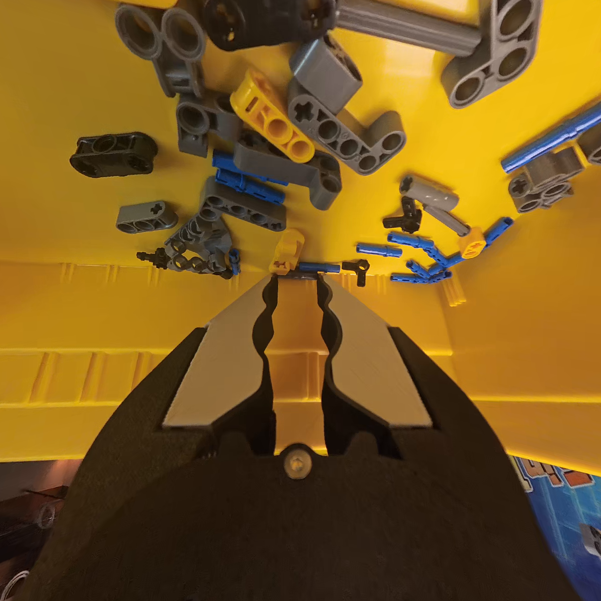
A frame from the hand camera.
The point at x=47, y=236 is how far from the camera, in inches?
4.7 inches

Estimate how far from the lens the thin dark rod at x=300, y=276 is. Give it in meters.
0.149 meters

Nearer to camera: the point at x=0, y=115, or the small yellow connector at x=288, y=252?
the point at x=0, y=115

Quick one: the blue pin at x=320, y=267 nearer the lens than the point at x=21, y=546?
yes

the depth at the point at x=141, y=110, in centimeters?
6.7 centimeters

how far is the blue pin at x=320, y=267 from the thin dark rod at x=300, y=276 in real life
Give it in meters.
0.013 meters

